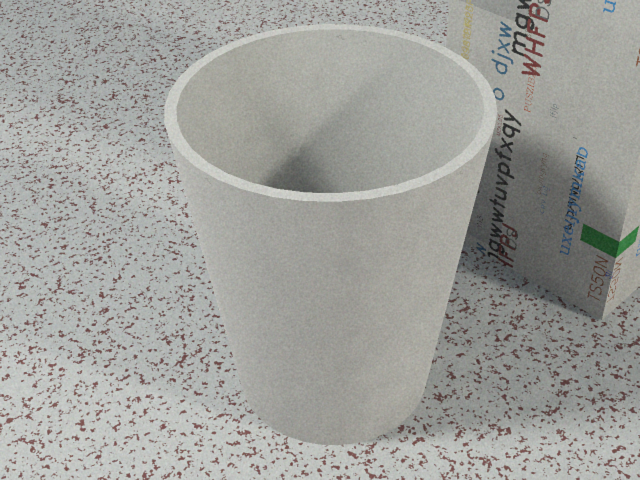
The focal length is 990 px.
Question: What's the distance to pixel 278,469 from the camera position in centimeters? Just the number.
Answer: 27.5

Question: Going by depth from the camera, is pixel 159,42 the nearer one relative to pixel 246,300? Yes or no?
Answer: No.

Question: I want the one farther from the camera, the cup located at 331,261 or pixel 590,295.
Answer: pixel 590,295

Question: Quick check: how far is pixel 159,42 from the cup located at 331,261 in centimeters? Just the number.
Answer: 27.3

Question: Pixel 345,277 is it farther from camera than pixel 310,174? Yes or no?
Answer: No.

